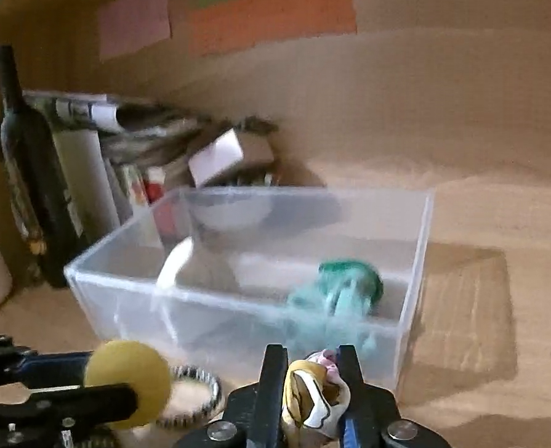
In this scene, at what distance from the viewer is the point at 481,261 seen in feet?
1.026

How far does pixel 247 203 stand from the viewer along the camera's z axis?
0.359 m

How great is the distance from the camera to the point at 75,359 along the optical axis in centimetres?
17.6

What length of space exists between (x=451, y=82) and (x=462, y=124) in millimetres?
44

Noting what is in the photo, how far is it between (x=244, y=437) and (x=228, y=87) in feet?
1.411

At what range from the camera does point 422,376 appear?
0.702 feet

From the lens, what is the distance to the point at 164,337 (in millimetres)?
256

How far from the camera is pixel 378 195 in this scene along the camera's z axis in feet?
0.978

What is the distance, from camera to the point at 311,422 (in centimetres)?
8.4

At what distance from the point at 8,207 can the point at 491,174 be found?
2.006 feet

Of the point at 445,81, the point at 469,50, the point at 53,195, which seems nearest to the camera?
the point at 469,50

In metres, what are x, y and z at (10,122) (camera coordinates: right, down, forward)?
(-0.289, -0.118, 0.329)

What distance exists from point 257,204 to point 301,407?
27.6 cm

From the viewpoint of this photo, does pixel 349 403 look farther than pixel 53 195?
No

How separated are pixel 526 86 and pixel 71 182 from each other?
21.13 inches

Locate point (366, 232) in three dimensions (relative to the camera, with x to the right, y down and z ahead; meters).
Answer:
(0.078, 0.007, 0.319)

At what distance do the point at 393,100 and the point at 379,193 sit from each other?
0.424 feet

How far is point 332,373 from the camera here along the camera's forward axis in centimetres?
9.7

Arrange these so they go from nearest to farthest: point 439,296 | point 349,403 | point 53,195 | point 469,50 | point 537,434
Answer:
point 349,403, point 537,434, point 439,296, point 469,50, point 53,195

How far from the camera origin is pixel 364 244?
12.80 inches

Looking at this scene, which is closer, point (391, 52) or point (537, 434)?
point (537, 434)

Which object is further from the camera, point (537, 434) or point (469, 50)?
point (469, 50)

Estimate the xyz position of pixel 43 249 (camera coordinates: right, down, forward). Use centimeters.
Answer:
(-26.6, 2.1, 37.5)
